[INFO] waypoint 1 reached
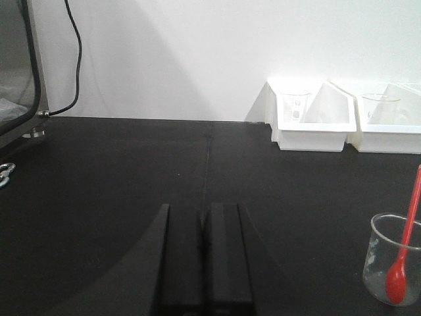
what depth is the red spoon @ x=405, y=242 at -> ~32.1 cm.
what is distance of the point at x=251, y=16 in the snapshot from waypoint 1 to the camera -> ~79.6 cm.
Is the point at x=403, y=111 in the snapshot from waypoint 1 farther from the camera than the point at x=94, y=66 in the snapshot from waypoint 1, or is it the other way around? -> The point at x=94, y=66 in the snapshot from waypoint 1.
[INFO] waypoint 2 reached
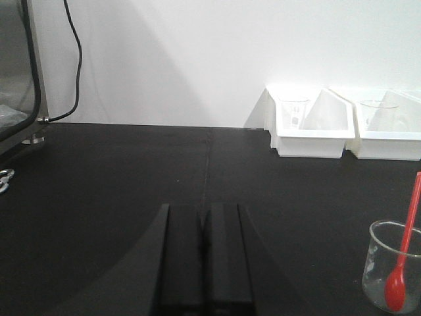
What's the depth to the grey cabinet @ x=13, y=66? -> ~66.2 cm.
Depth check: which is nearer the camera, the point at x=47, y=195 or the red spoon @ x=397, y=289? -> The red spoon @ x=397, y=289.
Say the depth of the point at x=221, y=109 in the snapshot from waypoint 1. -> ~88.1 cm.
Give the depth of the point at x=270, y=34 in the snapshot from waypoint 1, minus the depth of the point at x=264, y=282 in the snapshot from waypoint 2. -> 73.3 cm.
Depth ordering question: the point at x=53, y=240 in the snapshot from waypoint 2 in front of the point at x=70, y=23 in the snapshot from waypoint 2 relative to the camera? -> Yes.
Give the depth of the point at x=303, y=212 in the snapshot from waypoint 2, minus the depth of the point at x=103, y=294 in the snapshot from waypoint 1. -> 41.8 cm.
